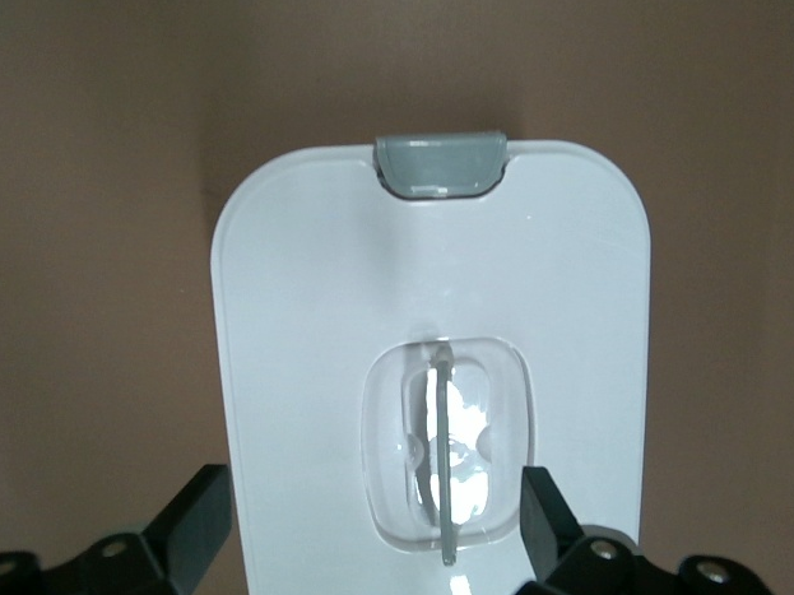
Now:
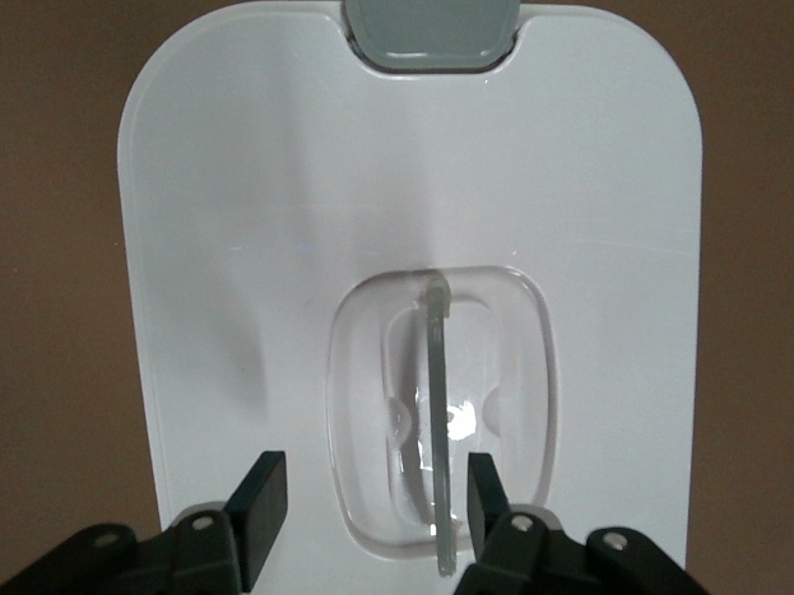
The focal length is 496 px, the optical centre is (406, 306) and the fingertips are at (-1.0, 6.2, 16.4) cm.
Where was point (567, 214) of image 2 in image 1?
[543, 298]
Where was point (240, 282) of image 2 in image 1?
[300, 352]
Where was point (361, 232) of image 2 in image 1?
[387, 315]
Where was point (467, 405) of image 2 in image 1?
[464, 439]
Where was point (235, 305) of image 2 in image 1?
[296, 369]
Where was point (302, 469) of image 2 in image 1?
[343, 485]
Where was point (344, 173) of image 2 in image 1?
[376, 274]
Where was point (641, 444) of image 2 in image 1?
[600, 465]
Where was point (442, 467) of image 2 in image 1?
[445, 485]
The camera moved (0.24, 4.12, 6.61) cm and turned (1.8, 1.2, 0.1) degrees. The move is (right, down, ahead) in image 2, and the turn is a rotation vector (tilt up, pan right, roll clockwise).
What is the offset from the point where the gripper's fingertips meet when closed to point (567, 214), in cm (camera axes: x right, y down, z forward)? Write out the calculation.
In image 1: (543, 298)
Lens distortion: small
Corrected for the turn = (543, 298) rotated by (-1.8, -1.2, -0.1) degrees = (532, 313)
Parallax in y = 313 - 214 = 99 px
Pixels from centre = 313 - 306 = 7 px
Depth = (focal length * move down - pixels from centre * move ahead) / parallax = (496 * 4.12 - 7 * 6.61) / 99 = (2043.52 - 46.27) / 99 = 1997.25 / 99 = 20.2 cm
Right of the camera = (x - centre x) * depth / focal length = (567 - 406) * 20.2 / 496 = 6.6 cm
Down from the camera = (y - centre y) * depth / focal length = (214 - 306) * 20.2 / 496 = -3.7 cm
From the fingertips = (right, down, depth) - fingertips = (6.6, -3.7, 20.2) - (-1.0, 6.2, 16.4) = (7.6, -9.9, 3.8) cm
Is that point where the fingertips would close? no
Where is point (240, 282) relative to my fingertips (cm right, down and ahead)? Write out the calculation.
In image 1: (300, 352)
Lens distortion: small
Corrected for the turn = (300, 352) rotated by (-1.8, -1.2, -0.1) degrees = (289, 368)
Parallax in y = 368 - 282 = 86 px
Pixels from centre = 368 - 306 = 62 px
Depth = (focal length * move down - pixels from centre * move ahead) / parallax = (496 * 4.12 - 62 * 6.61) / 86 = (2043.52 - 409.82) / 86 = 1633.7 / 86 = 19.0 cm
Right of the camera = (x - centre x) * depth / focal length = (240 - 406) * 19.0 / 496 = -6.4 cm
Down from the camera = (y - centre y) * depth / focal length = (282 - 306) * 19.0 / 496 = -0.9 cm
From the fingertips = (right, down, depth) - fingertips = (-6.4, -0.9, 19.0) - (-1.0, 6.2, 16.4) = (-5.4, -7.1, 2.6) cm
Is that point where the fingertips would close? no
